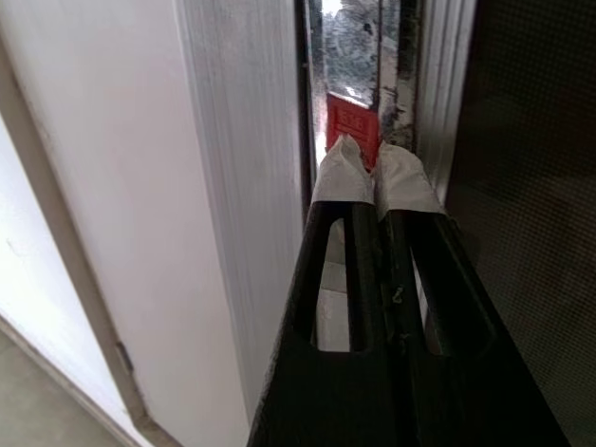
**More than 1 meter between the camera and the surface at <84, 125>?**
no

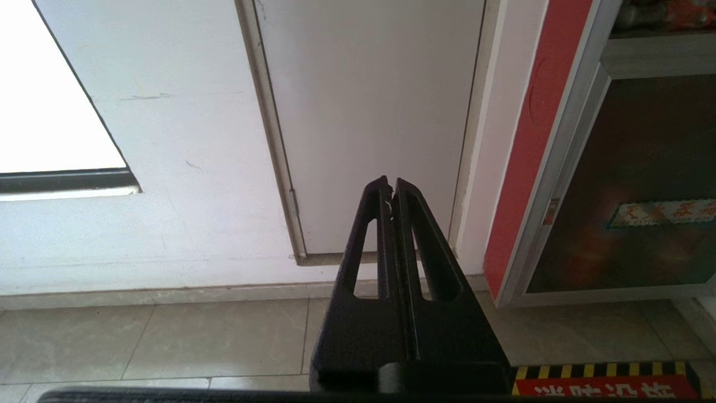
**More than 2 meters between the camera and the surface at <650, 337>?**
no

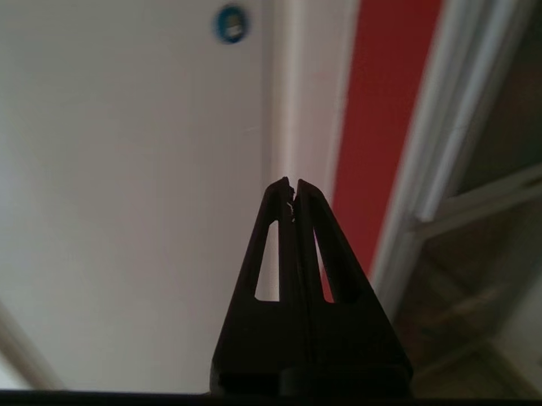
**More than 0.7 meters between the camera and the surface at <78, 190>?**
no

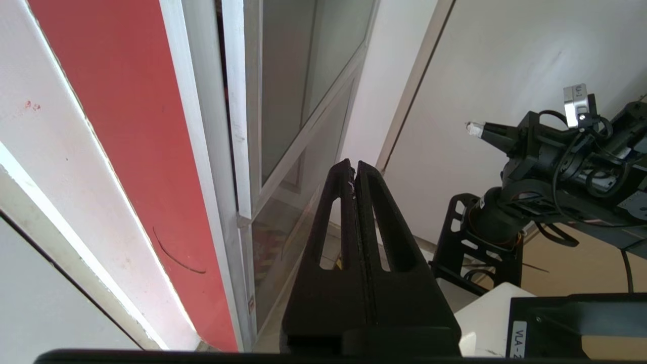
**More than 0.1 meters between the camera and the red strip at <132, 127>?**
yes

